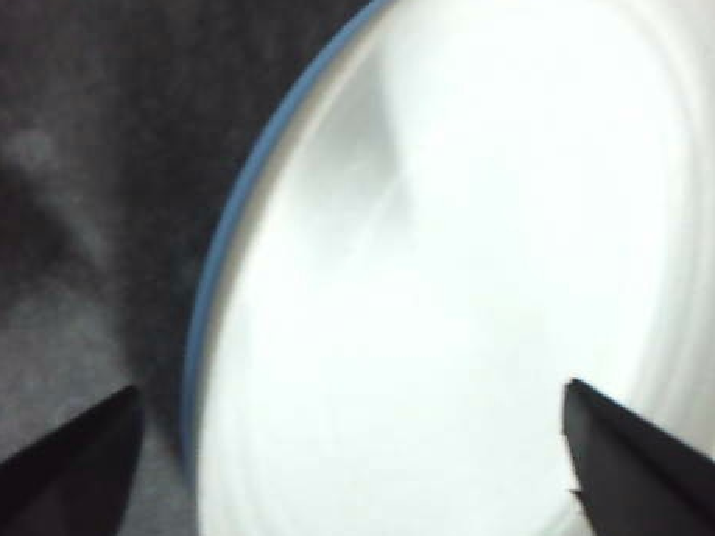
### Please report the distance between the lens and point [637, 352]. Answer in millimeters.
235 mm.

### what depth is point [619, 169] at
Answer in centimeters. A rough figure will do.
21 cm.

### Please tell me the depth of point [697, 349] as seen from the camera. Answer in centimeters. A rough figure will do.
24 cm.

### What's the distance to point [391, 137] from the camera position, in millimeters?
162 mm.

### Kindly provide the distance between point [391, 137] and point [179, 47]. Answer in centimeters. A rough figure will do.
5 cm.

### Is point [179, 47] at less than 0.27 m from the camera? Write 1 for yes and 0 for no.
1

